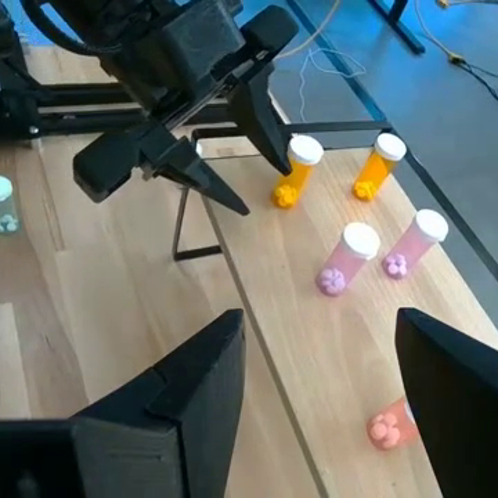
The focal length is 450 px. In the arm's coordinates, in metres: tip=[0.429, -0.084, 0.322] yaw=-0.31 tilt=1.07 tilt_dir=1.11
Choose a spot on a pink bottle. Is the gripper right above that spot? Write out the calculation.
Pink bottle: pixel (429, 228)
Where the gripper would land: below the picture
Offset right in the picture ≈ 0.131 m
Offset up in the picture ≈ 0.164 m
Picture right, in the arm's axes = (cos(yaw), sin(yaw)) = (cos(-0.31), sin(-0.31)) = (0.952, -0.305)
Picture up, in the arm's axes = (-sin(yaw), cos(yaw)) = (0.305, 0.952)
Move = offset right × picture right + offset up × picture up = 0.131 × (0.952, -0.305) + 0.164 × (0.305, 0.952) = (0.175, 0.116) m
New position = tip + move = (0.429, -0.084) + (0.175, 0.116) = (0.604, 0.032) m
Length of the move = √(0.175² + 0.116²) = 0.210 m
Lined up (within 0.02 m)? 0.210 ≥ 0.02, so no
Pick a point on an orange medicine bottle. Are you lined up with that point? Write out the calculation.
Orange medicine bottle: pixel (389, 150)
Where the gripper would land: below the picture
Offset right in the picture ≈ 0.110 m
Offset up in the picture ≈ 0.244 m
Picture right, in the arm's axes = (cos(yaw), sin(yaw)) = (cos(-0.31), sin(-0.31)) = (0.952, -0.305)
Picture up, in the arm's axes = (-sin(yaw), cos(yaw)) = (0.305, 0.952)
Move = offset right × picture right + offset up × picture up = 0.110 × (0.952, -0.305) + 0.244 × (0.305, 0.952) = (0.179, 0.199) m
New position = tip + move = (0.429, -0.084) + (0.179, 0.199) = (0.608, 0.115) m
Length of the move = √(0.179² + 0.199²) = 0.268 m
Lined up (within 0.02 m)? 0.268 ≥ 0.02, so no
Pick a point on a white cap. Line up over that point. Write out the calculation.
White cap: pixel (361, 240)
Where the gripper would land: below the picture
Offset right in the picture ≈ 0.073 m
Offset up in the picture ≈ 0.139 m
Picture right, in the arm's axes = (cos(yaw), sin(yaw)) = (cos(-0.31), sin(-0.31)) = (0.952, -0.305)
Picture up, in the arm's axes = (-sin(yaw), cos(yaw)) = (0.305, 0.952)
Move = offset right × picture right + offset up × picture up = 0.073 × (0.952, -0.305) + 0.139 × (0.305, 0.952) = (0.112, 0.110) m
New position = tip + move = (0.429, -0.084) + (0.112, 0.110) = (0.541, 0.026) m
Length of the move = √(0.112² + 0.110²) = 0.157 m
Lined up before moving (within 0.02 m)? 0.157 ≥ 0.02, so no
